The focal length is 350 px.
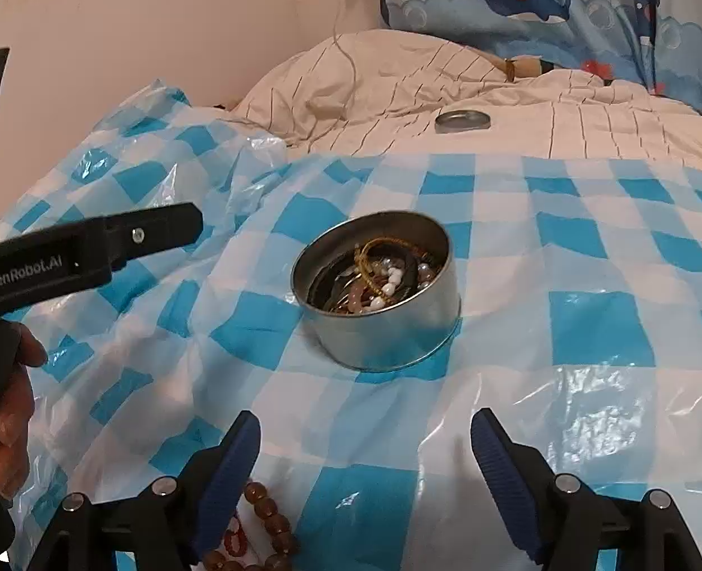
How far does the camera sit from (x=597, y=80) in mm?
576

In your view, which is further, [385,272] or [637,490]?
[385,272]

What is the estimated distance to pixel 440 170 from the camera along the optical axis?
37.5 centimetres

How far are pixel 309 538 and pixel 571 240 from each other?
25.6cm

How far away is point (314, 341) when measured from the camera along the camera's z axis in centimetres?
22.6

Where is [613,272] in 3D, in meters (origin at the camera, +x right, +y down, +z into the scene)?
(0.167, -0.014, 0.175)

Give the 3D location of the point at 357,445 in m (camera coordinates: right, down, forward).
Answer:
(0.003, 0.077, 0.155)

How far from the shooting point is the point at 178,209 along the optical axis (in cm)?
12.9

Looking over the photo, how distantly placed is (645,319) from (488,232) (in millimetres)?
146

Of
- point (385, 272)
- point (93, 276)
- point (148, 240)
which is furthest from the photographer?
point (385, 272)

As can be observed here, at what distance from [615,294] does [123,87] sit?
3.051 feet

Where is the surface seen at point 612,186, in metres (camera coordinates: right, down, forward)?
(0.269, -0.114, 0.276)

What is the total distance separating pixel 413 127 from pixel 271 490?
627mm

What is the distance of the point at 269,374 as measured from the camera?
213mm

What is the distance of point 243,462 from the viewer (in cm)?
9.0

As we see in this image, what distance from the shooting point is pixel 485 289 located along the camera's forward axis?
0.215 m

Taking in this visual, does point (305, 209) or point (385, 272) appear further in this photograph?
point (305, 209)

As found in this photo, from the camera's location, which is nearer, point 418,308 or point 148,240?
point 148,240

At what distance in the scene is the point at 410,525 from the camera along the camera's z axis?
0.113m

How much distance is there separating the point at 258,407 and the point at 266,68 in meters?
1.025

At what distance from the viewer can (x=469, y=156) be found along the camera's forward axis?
0.395 metres

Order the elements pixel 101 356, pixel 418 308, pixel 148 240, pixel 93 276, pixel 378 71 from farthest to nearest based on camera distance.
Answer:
pixel 378 71
pixel 101 356
pixel 418 308
pixel 148 240
pixel 93 276

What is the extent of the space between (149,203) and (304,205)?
207 millimetres
